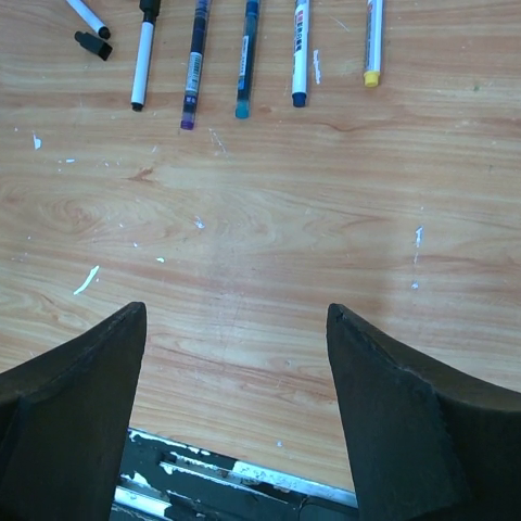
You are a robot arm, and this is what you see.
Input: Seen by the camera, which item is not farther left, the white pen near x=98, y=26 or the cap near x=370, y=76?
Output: The cap
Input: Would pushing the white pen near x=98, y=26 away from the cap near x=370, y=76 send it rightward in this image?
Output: No
